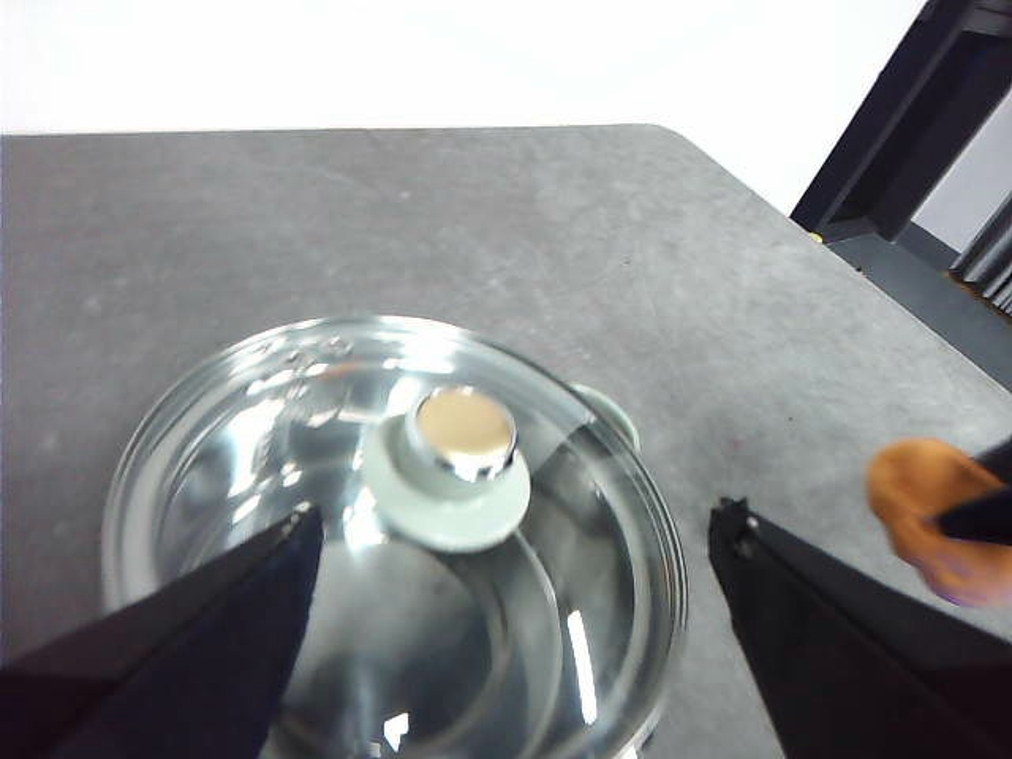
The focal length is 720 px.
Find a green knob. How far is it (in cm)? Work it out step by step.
Position in the image: (460, 451)
Opposite edges: (421, 400), (477, 550)
Size in the image = √((477 - 421)² + (550 - 400)²) = 160 px
True size ≈ 6.0 cm
Depth = focal length · true size / size in the image = 720 · 6.0 / 160 = 27.0 cm
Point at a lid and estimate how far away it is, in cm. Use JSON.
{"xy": [397, 524], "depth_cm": 26.7}
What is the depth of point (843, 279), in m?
0.953
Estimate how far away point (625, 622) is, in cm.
32.4
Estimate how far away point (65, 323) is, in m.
0.495
